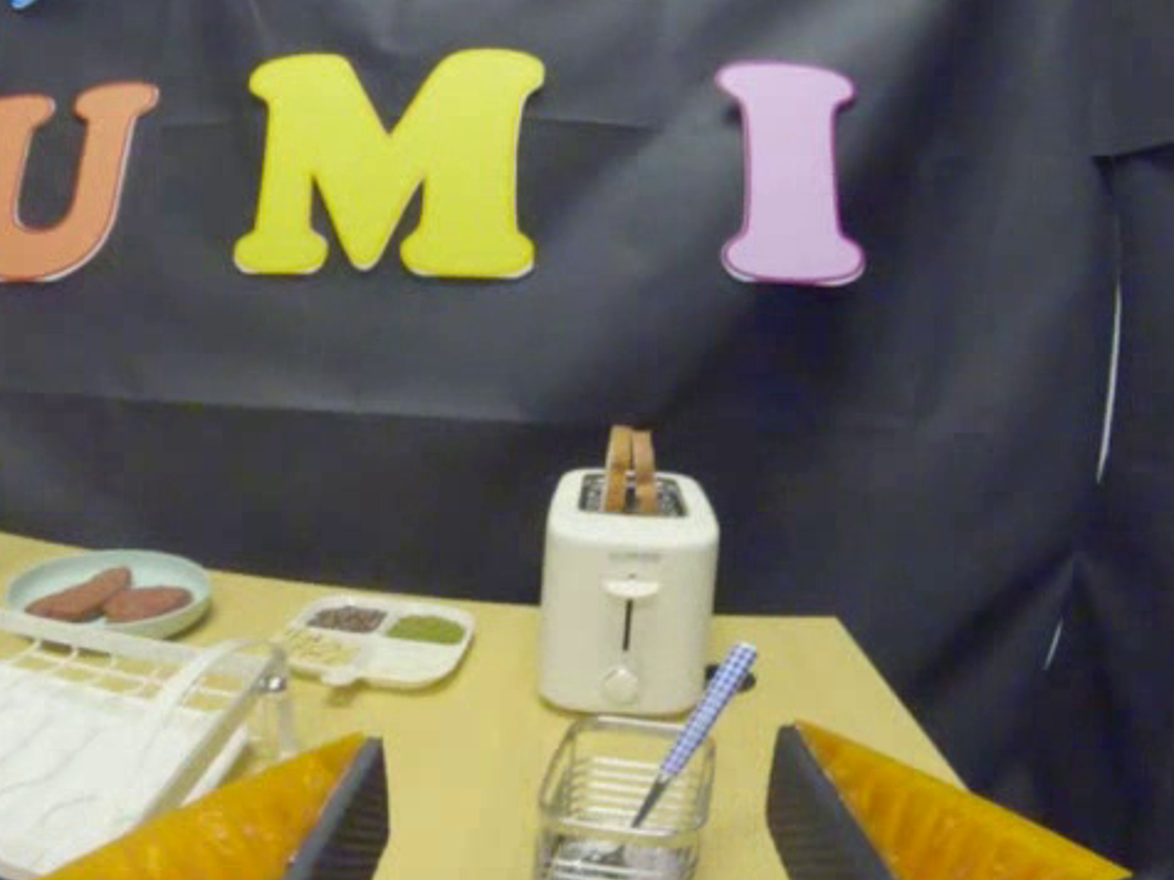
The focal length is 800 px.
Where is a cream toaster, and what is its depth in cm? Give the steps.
Pixel: (619, 589)
Edge pixels: (541, 588), (711, 597)
Apparent size = √((711 - 541)² + (597 - 588)²) = 170 px
True size ≈ 11.7 cm
Depth = focal length × true size / apparent size = 800 × 11.7 / 170 = 55.1 cm
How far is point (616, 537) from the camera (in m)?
0.529
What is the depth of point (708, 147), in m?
0.843
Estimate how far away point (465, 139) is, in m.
0.836
